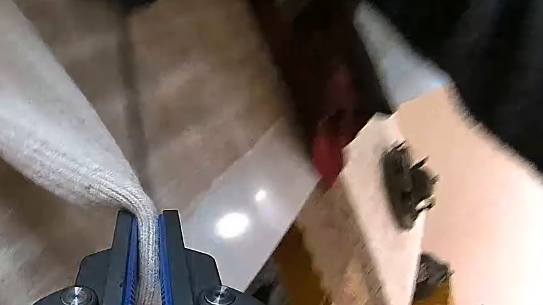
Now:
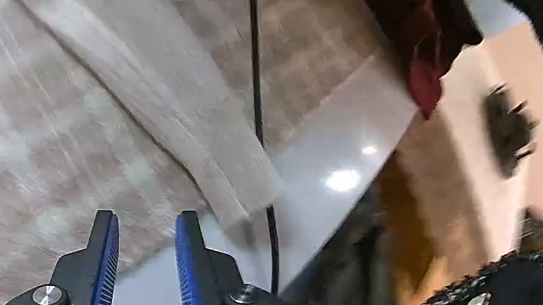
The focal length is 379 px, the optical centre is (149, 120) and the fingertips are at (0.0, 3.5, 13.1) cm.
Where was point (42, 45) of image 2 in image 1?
out of view
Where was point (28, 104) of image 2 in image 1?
out of view
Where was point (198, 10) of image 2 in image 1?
[88, 72]
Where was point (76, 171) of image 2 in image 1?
out of view
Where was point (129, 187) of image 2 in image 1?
out of view
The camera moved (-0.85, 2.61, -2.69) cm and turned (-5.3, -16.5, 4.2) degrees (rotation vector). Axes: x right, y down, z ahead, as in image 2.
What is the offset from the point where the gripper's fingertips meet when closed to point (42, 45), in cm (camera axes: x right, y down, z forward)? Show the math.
Same point in image 1: out of view, so can't triangulate
Depth ≈ 19.2 cm
Right of the camera ≈ -5.7 cm
Down from the camera ≈ -4.0 cm
From the fingertips = (right, down, depth) − fingertips = (-5.7, -4.0, 19.2) − (0.0, 3.5, 13.1) = (-5.7, -7.5, 6.1) cm
Between the fingers? no
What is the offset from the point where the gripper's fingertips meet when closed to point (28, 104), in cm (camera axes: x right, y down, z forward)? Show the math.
Same point in image 1: out of view, so can't triangulate
Depth ≈ 18.0 cm
Right of the camera ≈ -5.9 cm
Down from the camera ≈ -0.8 cm
From the fingertips = (right, down, depth) − fingertips = (-5.9, -0.8, 18.0) − (0.0, 3.5, 13.1) = (-5.9, -4.3, 4.9) cm
Between the fingers? no
